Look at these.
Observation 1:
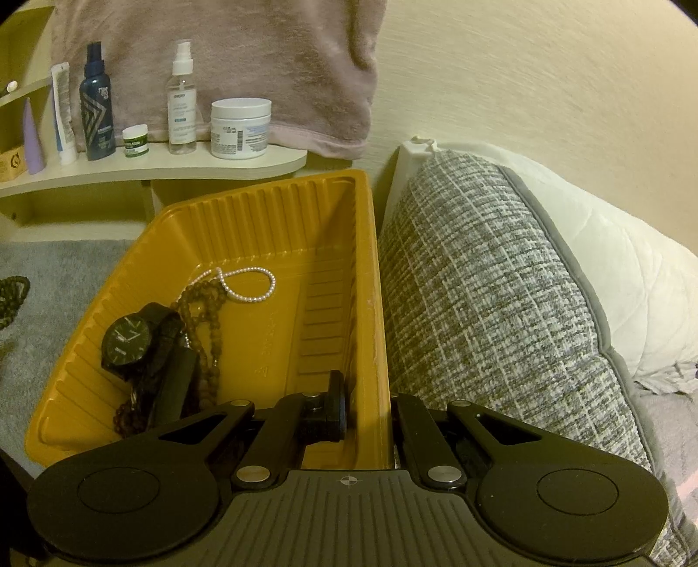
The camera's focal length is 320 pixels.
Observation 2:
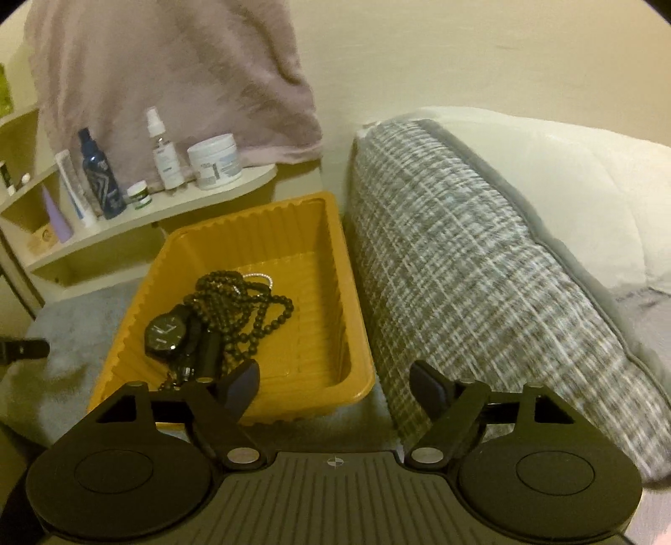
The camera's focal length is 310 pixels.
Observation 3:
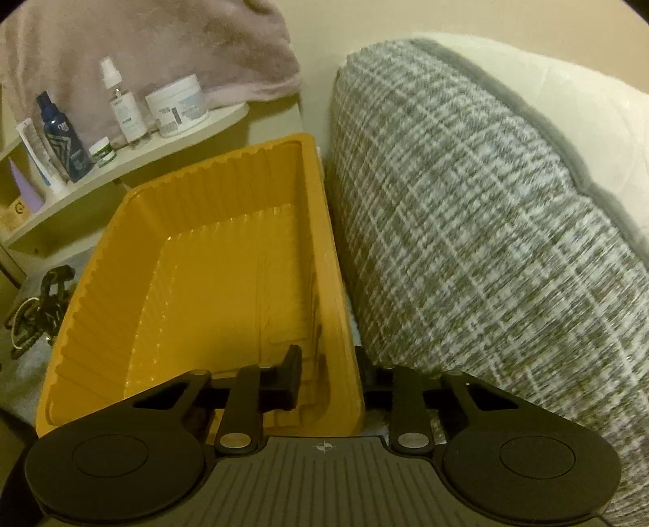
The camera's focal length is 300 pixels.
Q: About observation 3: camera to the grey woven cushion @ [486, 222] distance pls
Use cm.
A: 10.7 centimeters.
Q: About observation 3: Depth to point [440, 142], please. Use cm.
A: 12.7 centimeters.
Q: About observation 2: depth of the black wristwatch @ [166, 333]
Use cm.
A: 24.4 centimeters.
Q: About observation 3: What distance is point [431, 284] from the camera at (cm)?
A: 12.6 centimeters.
